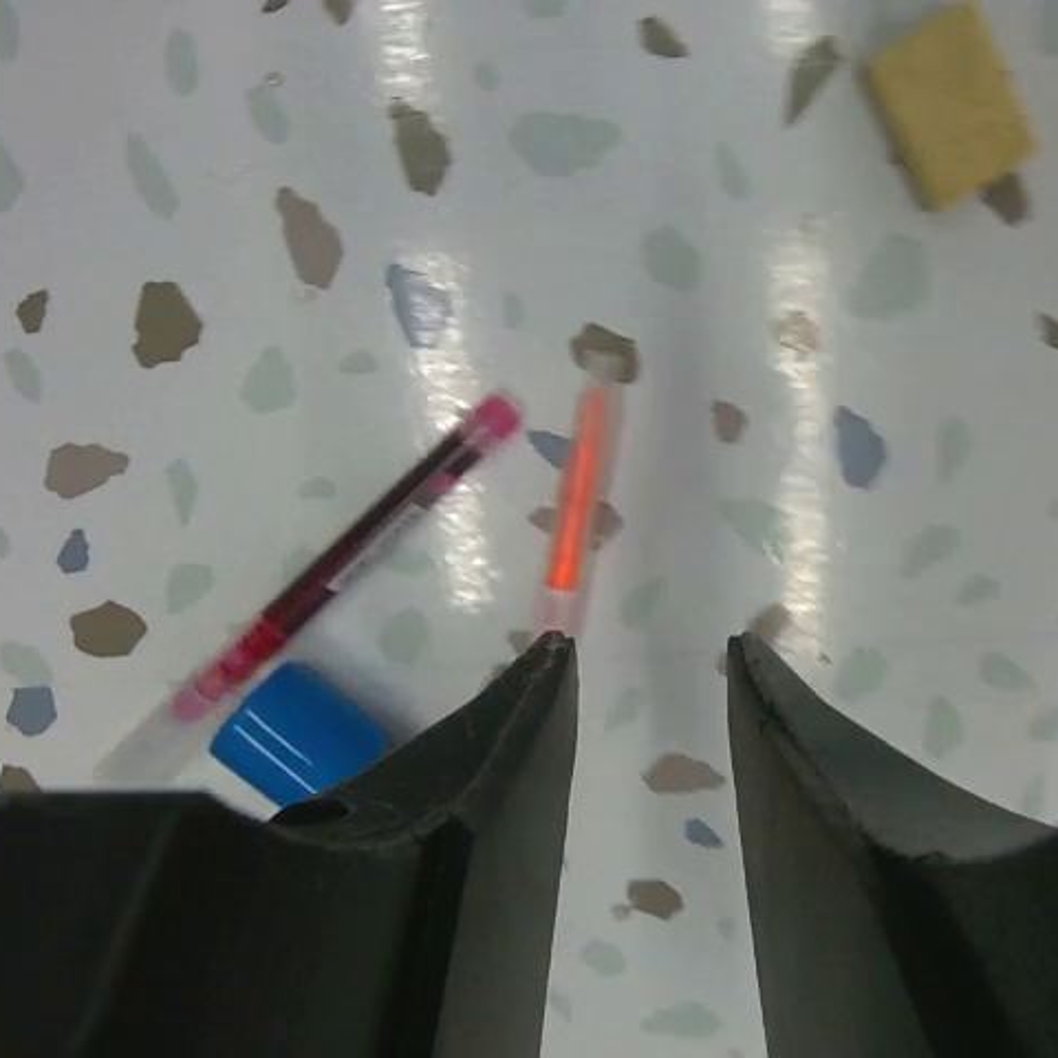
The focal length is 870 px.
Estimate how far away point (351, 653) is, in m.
0.21
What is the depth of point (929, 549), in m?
0.21
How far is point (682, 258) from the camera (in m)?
0.19
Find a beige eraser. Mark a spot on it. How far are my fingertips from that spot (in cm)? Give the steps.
Where the fingertips would meet: at (648, 646), depth ≈ 14.9 cm
Beige eraser: at (959, 131), depth ≈ 16.6 cm
Ahead = object depth - fingertip depth = 16.6 - 14.9 = 1.7 cm
Right of the fingertips ≈ 6.0 cm
Down from the fingertips ≈ -9.7 cm
Total distance = sqrt(ahead^2 + right^2 + down^2) = sqrt(1.7^2 + 6.0^2 + (-9.7)^2) = 11.5 cm
